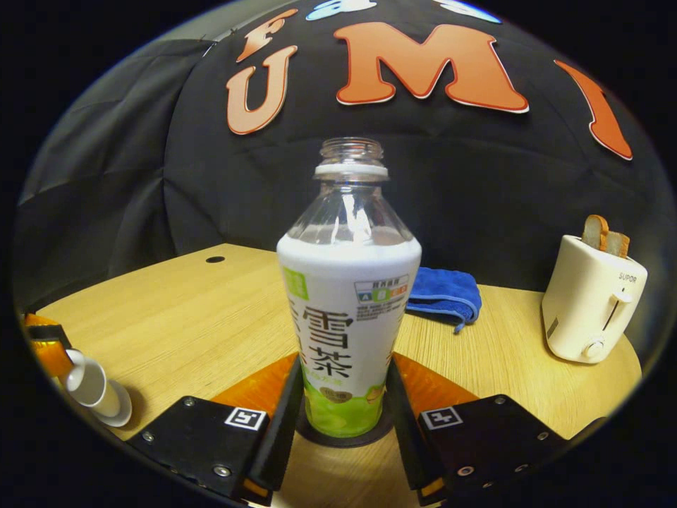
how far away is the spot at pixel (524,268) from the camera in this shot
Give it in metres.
0.31
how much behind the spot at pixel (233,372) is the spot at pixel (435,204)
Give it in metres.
0.16
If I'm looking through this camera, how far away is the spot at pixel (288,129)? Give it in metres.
0.41
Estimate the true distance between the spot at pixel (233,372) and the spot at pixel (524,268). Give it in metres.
0.47
